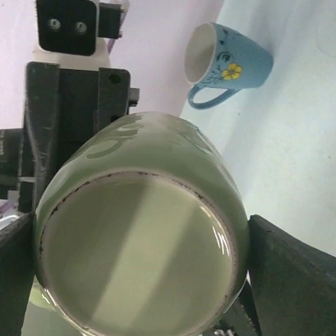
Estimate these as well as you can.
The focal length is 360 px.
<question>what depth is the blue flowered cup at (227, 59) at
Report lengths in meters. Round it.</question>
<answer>Looks like 0.45 meters.</answer>
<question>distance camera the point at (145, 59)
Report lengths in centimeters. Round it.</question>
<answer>I'd say 72 centimeters.</answer>
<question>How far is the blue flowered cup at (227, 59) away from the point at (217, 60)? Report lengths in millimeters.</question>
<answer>That's roughly 14 millimeters.</answer>
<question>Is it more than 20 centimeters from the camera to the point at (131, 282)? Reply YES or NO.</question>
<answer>NO</answer>
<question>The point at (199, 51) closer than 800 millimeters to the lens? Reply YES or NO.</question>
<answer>YES</answer>
